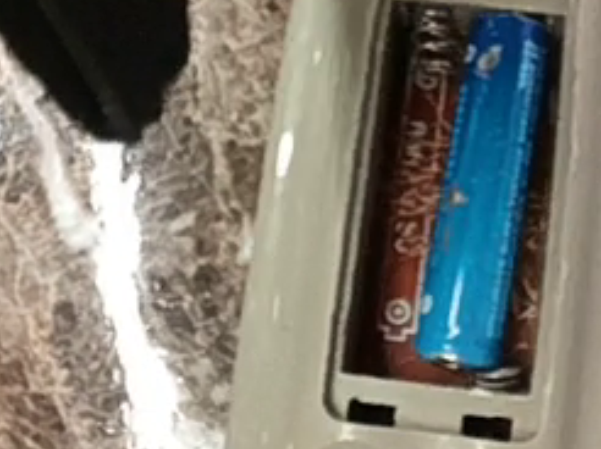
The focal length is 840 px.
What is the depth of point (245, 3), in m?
0.125
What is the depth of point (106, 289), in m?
0.116
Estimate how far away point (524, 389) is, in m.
0.091
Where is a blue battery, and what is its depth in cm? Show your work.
Position in the image: (465, 296)
Edge pixels: (455, 367), (510, 15)
Span in the image = sqrt((510 - 455)**2 + (367 - 15)**2) = 356 px
Actual span ~ 4.2 cm
Distance = focal length * actual span / span in the image = 840 * 4.2 / 356 = 9.9 cm
